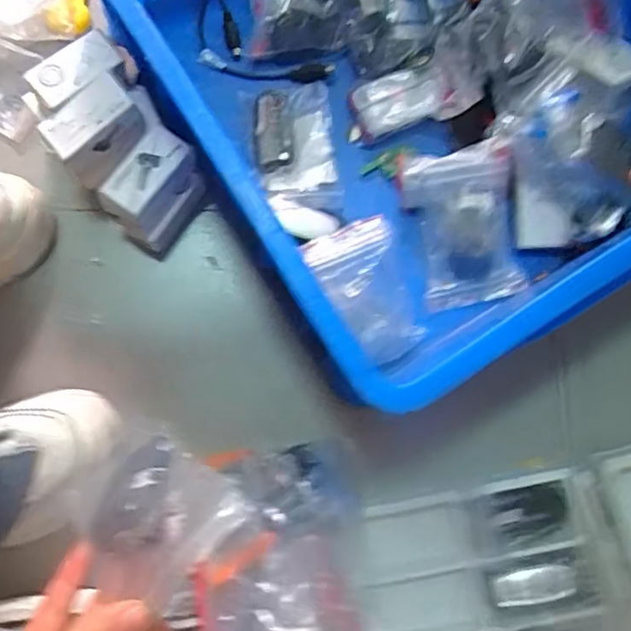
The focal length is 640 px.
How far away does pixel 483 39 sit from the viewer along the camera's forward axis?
0.508m

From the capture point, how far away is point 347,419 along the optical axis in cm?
51.5

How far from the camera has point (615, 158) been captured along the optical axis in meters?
0.476

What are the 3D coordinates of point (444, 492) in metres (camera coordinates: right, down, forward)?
(0.092, 0.127, 0.498)

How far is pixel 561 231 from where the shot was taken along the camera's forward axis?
508 mm

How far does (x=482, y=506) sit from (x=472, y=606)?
7.0 centimetres

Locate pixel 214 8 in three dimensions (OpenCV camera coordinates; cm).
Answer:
(-9.2, -27.8, 54.4)

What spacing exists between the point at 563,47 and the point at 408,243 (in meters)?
0.184

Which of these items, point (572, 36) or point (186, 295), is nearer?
point (572, 36)

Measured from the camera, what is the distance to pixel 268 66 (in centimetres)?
54.4

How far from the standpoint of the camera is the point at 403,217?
52.8cm

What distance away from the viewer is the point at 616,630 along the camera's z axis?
1.565 ft

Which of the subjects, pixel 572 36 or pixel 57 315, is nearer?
pixel 572 36

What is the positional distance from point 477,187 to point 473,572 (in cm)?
28.7

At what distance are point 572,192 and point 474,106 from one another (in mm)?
101

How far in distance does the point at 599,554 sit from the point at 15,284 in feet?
1.607

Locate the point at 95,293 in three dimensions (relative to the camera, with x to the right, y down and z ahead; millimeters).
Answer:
(-187, -21, 527)

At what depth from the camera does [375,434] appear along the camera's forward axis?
1.686 feet

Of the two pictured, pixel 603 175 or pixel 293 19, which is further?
pixel 293 19

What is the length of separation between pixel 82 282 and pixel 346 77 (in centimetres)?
28.5

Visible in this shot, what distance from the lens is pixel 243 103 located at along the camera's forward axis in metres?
0.534
